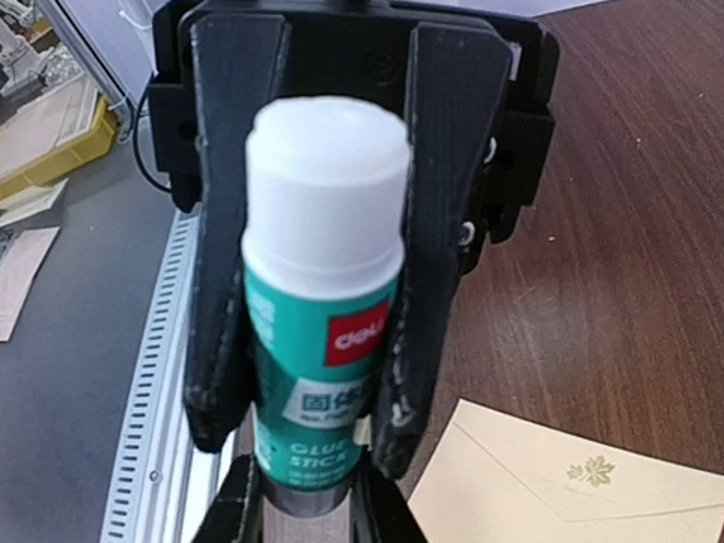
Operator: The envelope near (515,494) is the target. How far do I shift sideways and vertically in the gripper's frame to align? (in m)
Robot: 0.147m right; 0.209m down.
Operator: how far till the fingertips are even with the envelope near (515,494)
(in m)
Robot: 0.122m.
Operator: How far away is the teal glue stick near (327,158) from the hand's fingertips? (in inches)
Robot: 2.9in.
